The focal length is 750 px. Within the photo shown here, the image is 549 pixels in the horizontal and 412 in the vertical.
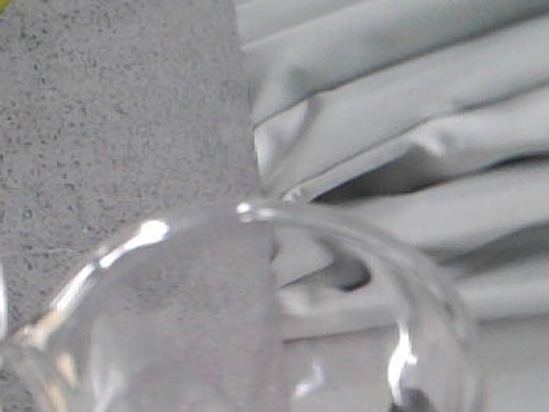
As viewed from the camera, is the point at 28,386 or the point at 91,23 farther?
the point at 91,23

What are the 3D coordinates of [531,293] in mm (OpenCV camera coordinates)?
(170, 59, 504)

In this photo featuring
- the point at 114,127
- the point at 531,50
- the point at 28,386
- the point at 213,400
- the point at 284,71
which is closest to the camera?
the point at 28,386

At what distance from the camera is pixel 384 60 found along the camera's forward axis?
1.841 ft

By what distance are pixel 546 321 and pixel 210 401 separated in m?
0.467

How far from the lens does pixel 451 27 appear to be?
20.96 inches

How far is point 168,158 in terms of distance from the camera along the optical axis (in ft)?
1.529

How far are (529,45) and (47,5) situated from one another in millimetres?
302

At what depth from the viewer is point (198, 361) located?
128 millimetres

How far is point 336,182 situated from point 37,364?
459 mm

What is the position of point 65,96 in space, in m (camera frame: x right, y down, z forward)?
(-0.105, -0.055, 0.380)

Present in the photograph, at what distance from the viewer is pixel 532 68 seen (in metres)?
0.492

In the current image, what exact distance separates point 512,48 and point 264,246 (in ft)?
1.399

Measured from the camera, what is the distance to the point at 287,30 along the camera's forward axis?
58.0 centimetres

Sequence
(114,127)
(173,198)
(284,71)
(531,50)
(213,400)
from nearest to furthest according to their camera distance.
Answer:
(213,400)
(114,127)
(173,198)
(531,50)
(284,71)

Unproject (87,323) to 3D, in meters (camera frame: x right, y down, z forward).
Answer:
(-0.026, 0.016, 0.105)

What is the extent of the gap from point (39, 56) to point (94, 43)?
0.050 meters

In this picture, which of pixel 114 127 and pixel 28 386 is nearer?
pixel 28 386

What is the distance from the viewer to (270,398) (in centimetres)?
13.5

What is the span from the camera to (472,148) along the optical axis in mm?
504

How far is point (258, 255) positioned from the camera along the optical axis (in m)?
0.124

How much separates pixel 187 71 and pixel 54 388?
1.385 ft

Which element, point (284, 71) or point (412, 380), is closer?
point (412, 380)
